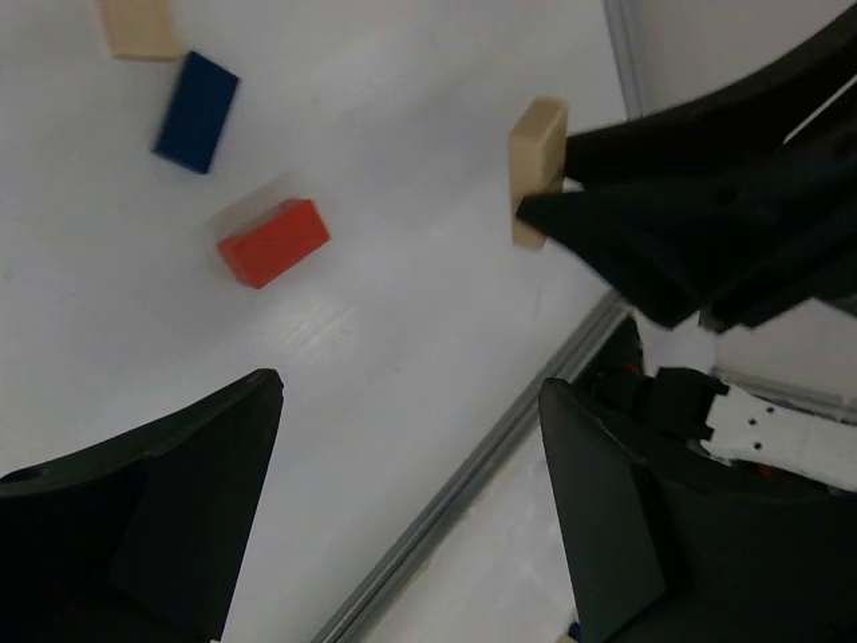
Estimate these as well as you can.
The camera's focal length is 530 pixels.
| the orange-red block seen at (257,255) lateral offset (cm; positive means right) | -10 |
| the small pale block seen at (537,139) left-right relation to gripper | right |
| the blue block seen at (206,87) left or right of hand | left |
